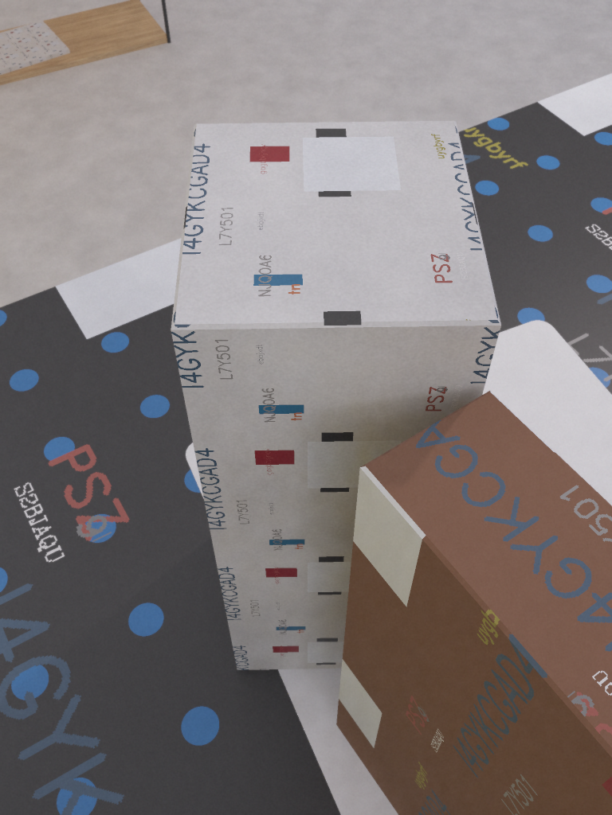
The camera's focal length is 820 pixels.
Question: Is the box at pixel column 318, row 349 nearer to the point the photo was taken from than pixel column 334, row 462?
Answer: Yes.

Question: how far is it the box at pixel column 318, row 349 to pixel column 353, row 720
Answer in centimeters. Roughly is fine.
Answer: 16

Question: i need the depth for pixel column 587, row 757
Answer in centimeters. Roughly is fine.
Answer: 14

